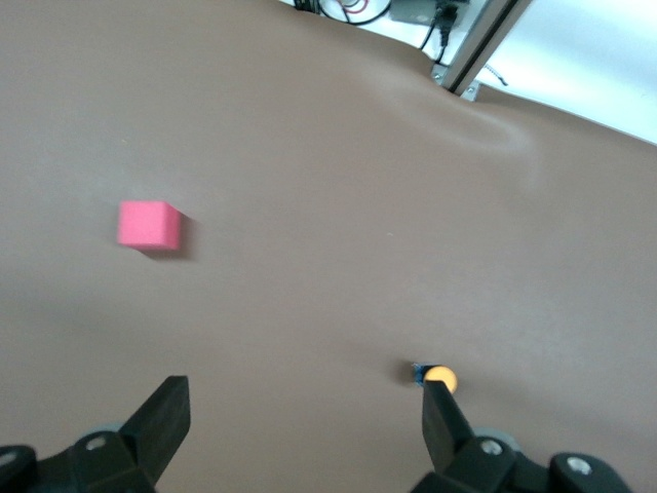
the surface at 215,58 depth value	62.8 centimetres.
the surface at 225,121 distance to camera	61.5 centimetres.
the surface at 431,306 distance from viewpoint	59.8 centimetres.
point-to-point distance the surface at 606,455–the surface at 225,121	75.9 centimetres.
